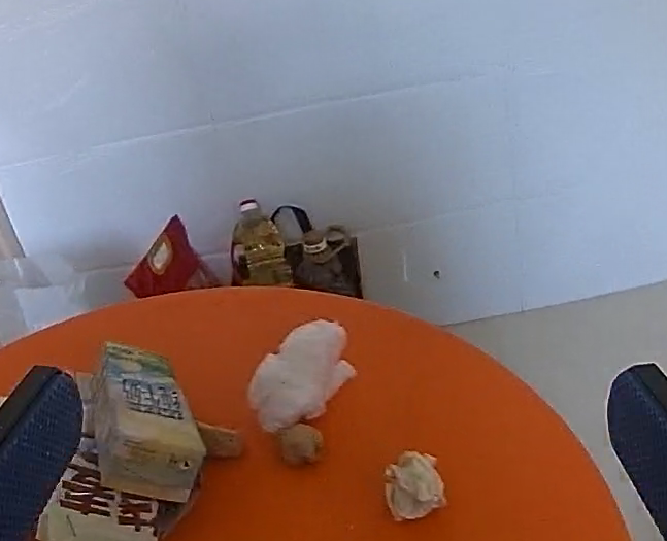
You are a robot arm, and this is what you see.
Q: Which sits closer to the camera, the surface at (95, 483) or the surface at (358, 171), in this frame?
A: The surface at (95, 483) and the surface at (358, 171) differ in depth, and the closer of them is the surface at (95, 483).
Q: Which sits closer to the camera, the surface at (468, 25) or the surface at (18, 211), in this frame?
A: The surface at (468, 25) and the surface at (18, 211) differ in depth, and the closer of them is the surface at (468, 25).
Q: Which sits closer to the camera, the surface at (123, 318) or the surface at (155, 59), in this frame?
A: The surface at (123, 318) and the surface at (155, 59) differ in depth, and the closer of them is the surface at (123, 318).
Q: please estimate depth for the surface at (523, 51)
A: The depth of the surface at (523, 51) is 1164 millimetres.
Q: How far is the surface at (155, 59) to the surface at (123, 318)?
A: The estimated distance from the surface at (123, 318) to the surface at (155, 59) is 781 millimetres.
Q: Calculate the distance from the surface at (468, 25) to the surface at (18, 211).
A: The 3D distance between the surface at (468, 25) and the surface at (18, 211) comes to 1079 millimetres.
